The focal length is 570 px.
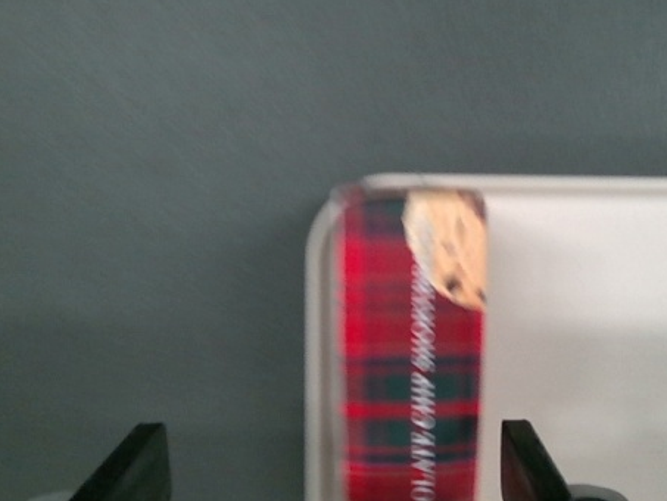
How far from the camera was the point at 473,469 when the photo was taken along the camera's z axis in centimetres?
15.5

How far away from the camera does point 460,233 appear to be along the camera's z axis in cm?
14.6

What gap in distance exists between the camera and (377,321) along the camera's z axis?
14.8 centimetres

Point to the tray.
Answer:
(663,321)

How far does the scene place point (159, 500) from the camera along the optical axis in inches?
5.77

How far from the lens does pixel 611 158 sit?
224 mm

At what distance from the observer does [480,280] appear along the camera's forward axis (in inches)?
5.83

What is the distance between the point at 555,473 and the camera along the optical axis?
115 mm

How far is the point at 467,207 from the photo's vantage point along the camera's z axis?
147 millimetres
